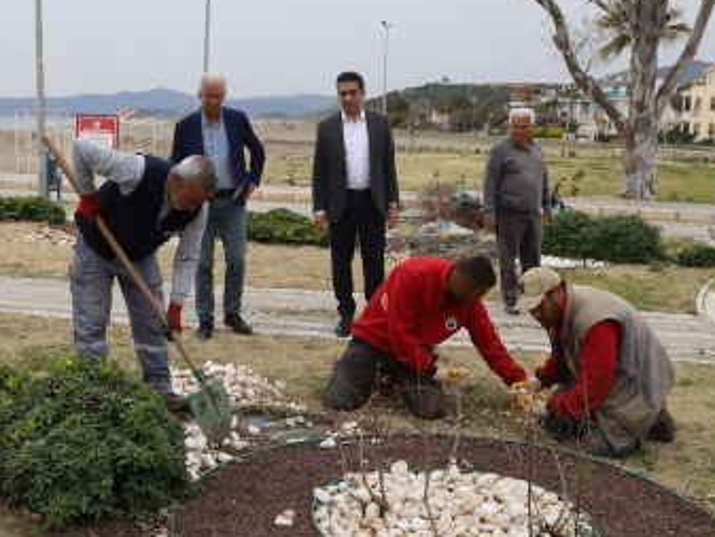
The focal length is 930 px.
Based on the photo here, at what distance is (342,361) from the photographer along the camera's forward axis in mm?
5401

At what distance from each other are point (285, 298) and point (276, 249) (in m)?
3.04

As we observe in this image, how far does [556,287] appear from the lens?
470 centimetres

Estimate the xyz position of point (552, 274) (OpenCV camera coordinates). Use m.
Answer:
(0.96, 0.03, 4.67)

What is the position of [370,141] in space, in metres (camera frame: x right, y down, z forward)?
(0.09, -0.94, 6.87)

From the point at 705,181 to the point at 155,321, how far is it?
27.3 meters

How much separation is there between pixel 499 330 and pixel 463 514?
3858 mm

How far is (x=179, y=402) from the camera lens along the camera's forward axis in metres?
5.12

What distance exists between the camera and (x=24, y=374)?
4355 mm

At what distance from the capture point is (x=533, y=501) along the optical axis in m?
4.06

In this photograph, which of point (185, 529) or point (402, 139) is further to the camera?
point (402, 139)

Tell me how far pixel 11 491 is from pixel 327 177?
12.4ft

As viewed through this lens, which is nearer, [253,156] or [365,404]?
[365,404]

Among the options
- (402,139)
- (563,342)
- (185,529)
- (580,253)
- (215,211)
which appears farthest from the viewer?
(402,139)

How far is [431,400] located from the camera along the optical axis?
5282 millimetres

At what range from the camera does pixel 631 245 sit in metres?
11.2

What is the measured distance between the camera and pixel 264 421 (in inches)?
205

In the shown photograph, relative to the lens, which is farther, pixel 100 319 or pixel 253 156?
pixel 253 156

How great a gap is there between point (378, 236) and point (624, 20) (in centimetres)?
1520

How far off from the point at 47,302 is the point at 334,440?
435cm

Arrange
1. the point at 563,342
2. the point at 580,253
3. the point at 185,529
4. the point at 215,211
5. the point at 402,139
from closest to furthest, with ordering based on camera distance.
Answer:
the point at 185,529 → the point at 563,342 → the point at 215,211 → the point at 580,253 → the point at 402,139

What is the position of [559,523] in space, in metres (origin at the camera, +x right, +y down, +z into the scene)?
(0.79, 1.00, 3.76)

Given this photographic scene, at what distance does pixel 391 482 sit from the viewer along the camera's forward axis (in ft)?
13.7
